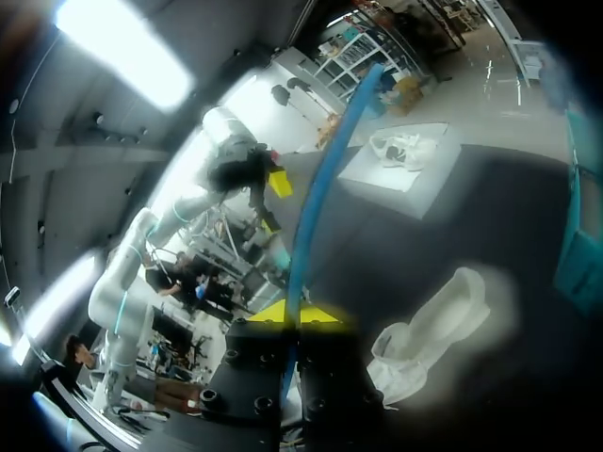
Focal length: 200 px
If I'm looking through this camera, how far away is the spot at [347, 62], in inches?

108.5 in

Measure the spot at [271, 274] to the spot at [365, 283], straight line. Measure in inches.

69.5 in

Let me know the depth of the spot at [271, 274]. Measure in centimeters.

214.2 cm

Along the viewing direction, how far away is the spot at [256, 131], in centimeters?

412.1 cm

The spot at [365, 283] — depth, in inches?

18.6 in

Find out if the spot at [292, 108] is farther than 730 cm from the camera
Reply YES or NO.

NO

